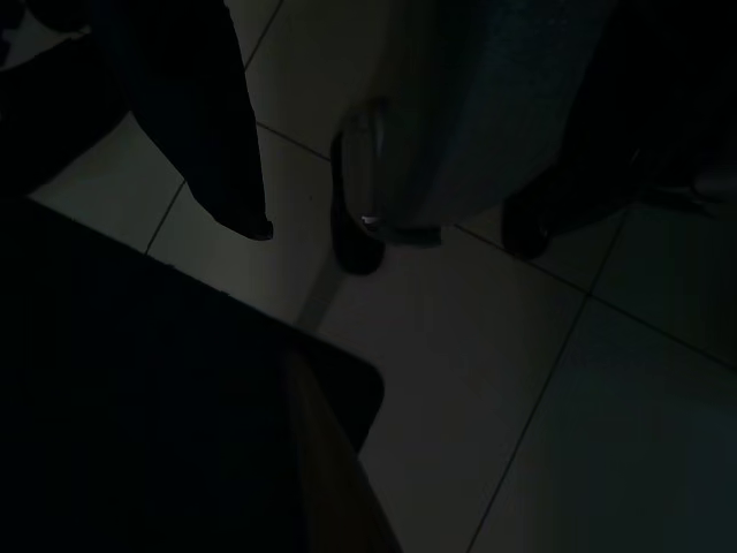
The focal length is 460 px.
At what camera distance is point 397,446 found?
663 millimetres

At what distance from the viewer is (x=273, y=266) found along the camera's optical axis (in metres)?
0.645

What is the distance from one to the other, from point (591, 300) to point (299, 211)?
0.442m

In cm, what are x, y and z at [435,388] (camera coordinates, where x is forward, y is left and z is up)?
(66.3, -9.5, -15.0)

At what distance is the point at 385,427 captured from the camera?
0.661 m

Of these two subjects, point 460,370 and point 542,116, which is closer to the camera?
point 542,116

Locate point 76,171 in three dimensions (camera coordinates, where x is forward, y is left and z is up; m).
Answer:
(0.625, 0.404, 0.157)

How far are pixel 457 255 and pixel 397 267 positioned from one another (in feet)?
0.288

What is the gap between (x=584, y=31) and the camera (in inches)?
3.39

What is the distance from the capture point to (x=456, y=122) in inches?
4.59

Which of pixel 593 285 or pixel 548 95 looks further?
pixel 593 285

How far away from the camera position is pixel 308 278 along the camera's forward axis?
0.647 m

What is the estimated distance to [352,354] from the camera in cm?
65.4

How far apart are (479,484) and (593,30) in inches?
27.27

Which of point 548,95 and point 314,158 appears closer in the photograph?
point 548,95

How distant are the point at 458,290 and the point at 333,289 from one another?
17.9 centimetres

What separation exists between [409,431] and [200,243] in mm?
399

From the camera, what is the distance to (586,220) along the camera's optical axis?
0.344 feet

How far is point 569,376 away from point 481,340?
0.469 ft

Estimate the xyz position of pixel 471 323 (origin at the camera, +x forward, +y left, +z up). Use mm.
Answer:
(661, -146, -55)

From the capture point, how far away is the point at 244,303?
2.105 feet
